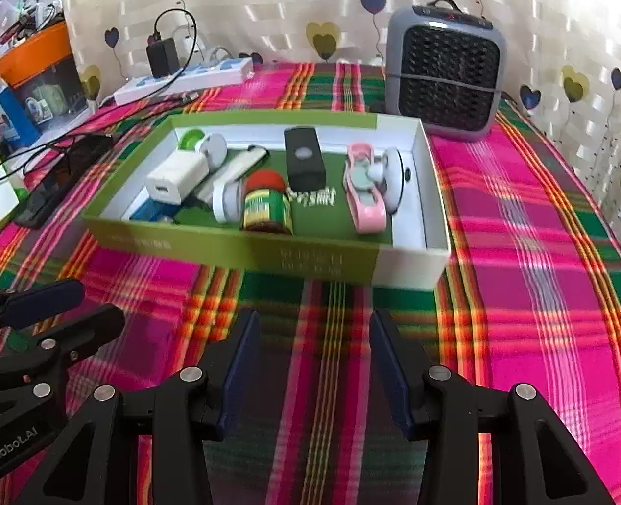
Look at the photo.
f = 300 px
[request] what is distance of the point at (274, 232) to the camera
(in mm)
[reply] 164mm
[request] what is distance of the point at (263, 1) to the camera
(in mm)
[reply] 369mm
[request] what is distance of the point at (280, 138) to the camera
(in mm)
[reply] 262mm
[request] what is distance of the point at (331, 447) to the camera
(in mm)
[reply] 116mm
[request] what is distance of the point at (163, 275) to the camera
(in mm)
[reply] 180mm
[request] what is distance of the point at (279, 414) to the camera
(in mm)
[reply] 128mm
